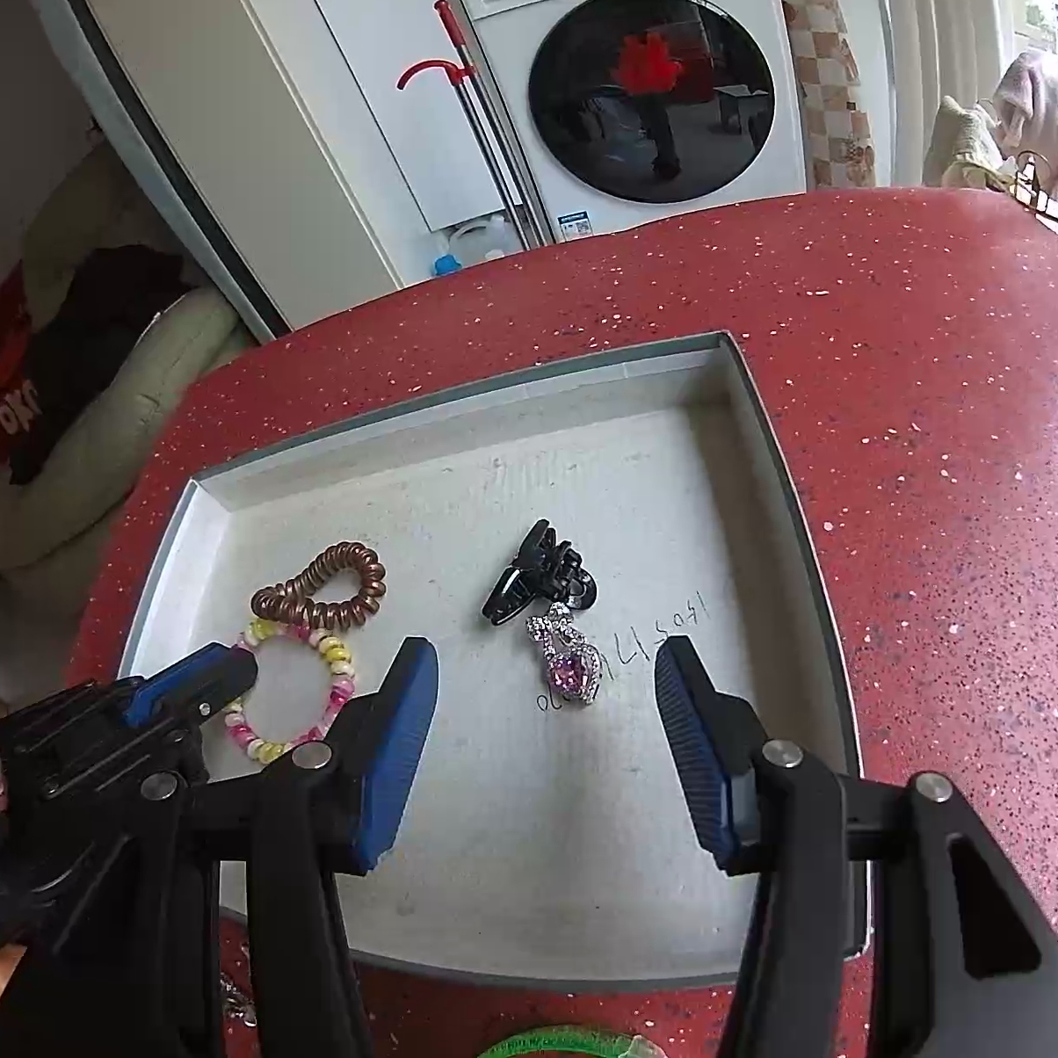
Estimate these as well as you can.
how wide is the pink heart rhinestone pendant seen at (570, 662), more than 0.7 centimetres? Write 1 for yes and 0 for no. 1
